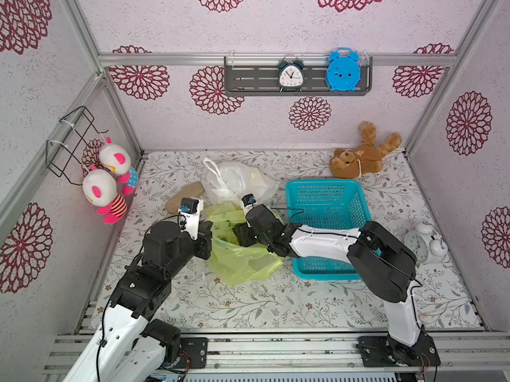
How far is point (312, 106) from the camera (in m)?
1.127
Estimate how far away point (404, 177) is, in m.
1.148
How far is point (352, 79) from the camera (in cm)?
91.4
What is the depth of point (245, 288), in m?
0.865
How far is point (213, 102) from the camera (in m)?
1.106
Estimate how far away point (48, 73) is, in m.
0.754
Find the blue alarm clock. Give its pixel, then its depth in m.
(343, 70), 0.917 m
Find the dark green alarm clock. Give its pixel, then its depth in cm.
(291, 74), 91.5 cm
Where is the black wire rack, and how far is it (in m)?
(66, 149), 0.769 m
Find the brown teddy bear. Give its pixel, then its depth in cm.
(345, 164), 107.5 cm
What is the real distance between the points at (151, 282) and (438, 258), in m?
0.799
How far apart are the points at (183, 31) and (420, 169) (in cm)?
107.4
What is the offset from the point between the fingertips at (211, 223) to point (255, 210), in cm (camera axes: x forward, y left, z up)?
0.0, -11.6, 3.3
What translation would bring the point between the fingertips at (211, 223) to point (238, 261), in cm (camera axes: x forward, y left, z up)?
-3.6, -7.4, -9.1
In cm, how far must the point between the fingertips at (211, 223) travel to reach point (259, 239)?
14.3
